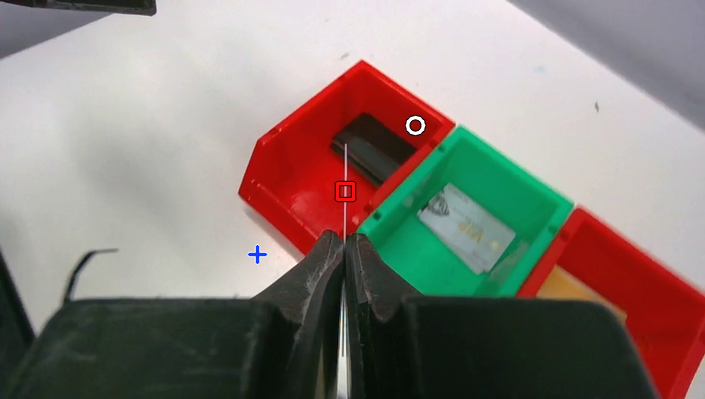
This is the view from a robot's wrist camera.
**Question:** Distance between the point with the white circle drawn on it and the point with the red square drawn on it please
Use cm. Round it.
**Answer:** 10

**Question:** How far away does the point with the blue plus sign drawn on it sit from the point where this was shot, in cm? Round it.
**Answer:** 35

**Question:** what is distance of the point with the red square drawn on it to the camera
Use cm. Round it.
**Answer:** 37

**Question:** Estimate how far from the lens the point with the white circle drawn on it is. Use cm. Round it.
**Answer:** 36

